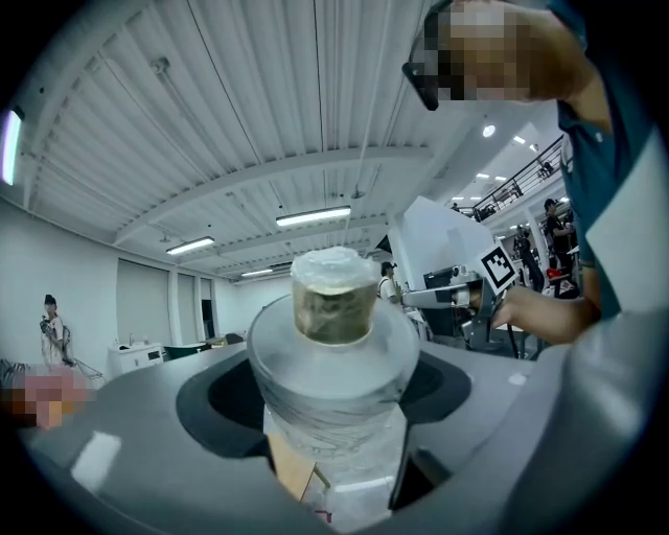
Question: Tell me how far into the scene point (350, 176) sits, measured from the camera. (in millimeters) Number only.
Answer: 2060

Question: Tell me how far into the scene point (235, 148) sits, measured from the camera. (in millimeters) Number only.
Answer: 1268

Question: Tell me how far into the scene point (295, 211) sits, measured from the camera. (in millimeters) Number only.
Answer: 2748

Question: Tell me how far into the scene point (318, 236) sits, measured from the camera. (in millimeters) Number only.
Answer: 4153

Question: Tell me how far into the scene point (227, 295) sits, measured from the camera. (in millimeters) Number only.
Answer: 5104

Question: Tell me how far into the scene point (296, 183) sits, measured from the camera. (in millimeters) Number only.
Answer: 2033

